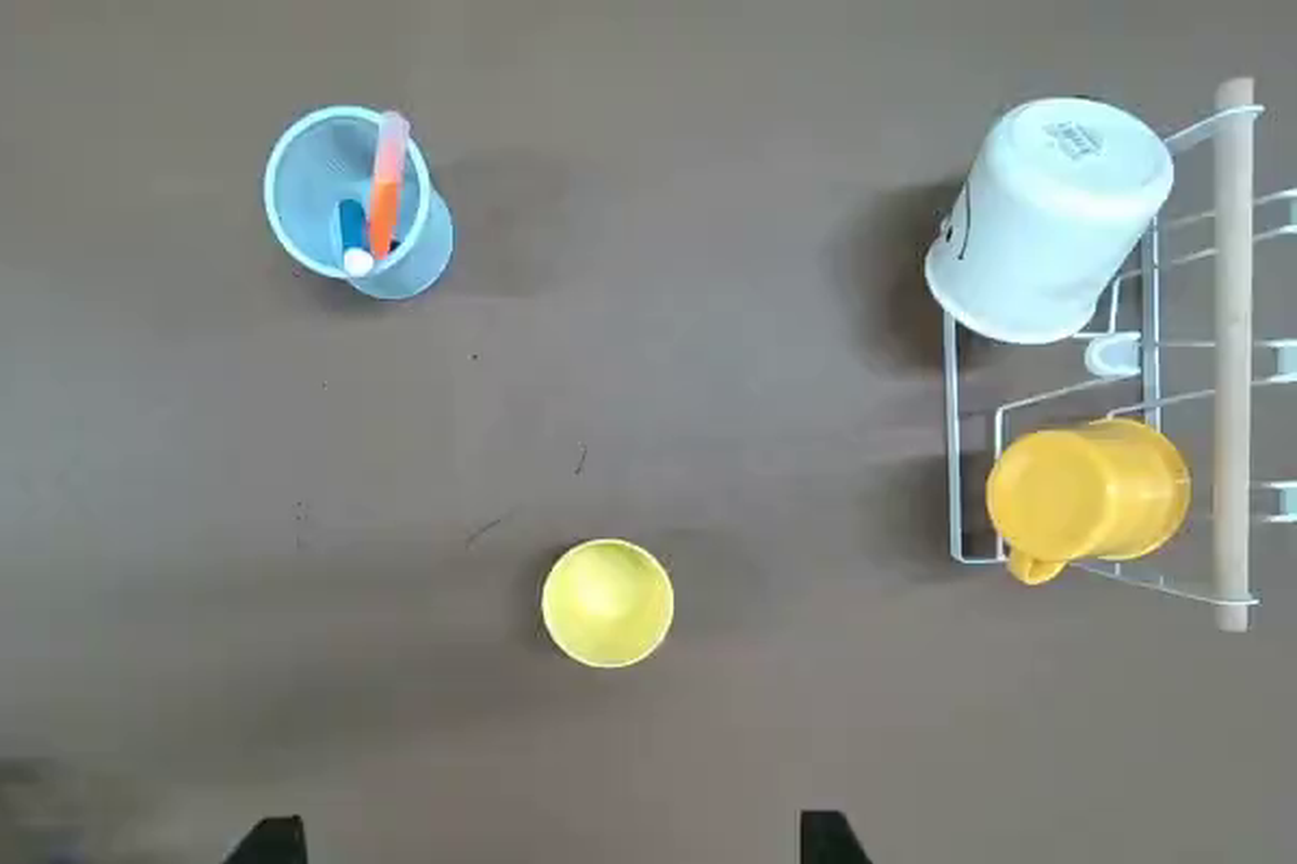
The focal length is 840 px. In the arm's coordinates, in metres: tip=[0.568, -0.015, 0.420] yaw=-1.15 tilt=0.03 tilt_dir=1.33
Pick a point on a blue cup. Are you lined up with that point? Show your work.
Blue cup: pixel (323, 156)
Where the gripper would land: (610, 552)
Gap right in the image ≈ -0.161 m
Gap up in the image ≈ 0.233 m
Image right, in the arm's axes = (cos(yaw), sin(yaw)) = (cos(-1.15), sin(-1.15)) = (0.408, -0.913)
Image up, in the arm's axes = (-sin(yaw), cos(yaw)) = (0.913, 0.408)
Move = gap right × image right + gap up × image up = -0.161 × (0.408, -0.913) + 0.233 × (0.913, 0.408) = (0.147, 0.242) m
Target = tip + move = (0.568, -0.015) + (0.147, 0.242) = (0.715, 0.227) m
Distance to move = √(0.147² + 0.242²) = 0.283 m
Lined up (within 0.02 m)? 0.283 ≥ 0.02, so no
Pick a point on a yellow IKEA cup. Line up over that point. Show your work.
Yellow IKEA cup: pixel (1103, 488)
Where the gripper would land: (610, 552)
Gap right in the image ≈ 0.237 m
Gap up in the image ≈ 0.046 m
Image right, in the arm's axes = (cos(yaw), sin(yaw)) = (cos(-1.15), sin(-1.15)) = (0.408, -0.913)
Image up, in the arm's axes = (-sin(yaw), cos(yaw)) = (0.913, 0.408)
Move = gap right × image right + gap up × image up = 0.237 × (0.408, -0.913) + 0.046 × (0.913, 0.408) = (0.139, -0.198) m
Target = tip + move = (0.568, -0.015) + (0.139, -0.198) = (0.707, -0.213) m
Distance to move = √(0.139² + (-0.198)²) = 0.242 m
Lined up to begin with (within 0.02 m)? 0.242 ≥ 0.02, so no
